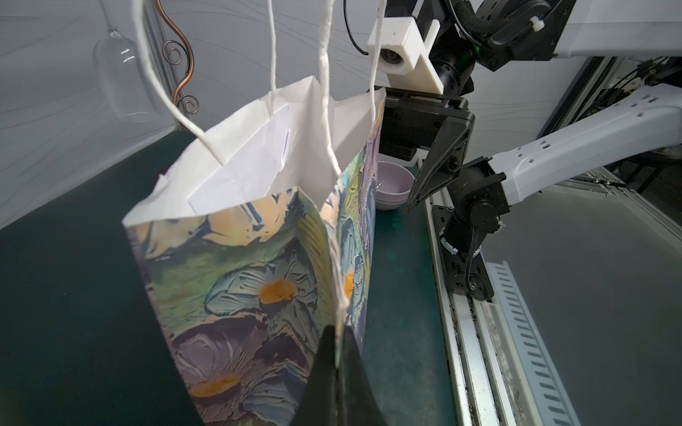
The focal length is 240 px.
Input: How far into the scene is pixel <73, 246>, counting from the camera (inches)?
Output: 14.7 in
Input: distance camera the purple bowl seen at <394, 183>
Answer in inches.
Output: 20.7 in
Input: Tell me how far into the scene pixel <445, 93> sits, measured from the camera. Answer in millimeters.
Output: 226 mm
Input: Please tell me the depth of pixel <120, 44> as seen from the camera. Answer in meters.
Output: 0.308 m
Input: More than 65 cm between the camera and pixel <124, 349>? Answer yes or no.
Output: no
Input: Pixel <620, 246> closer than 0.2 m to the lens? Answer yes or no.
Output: no
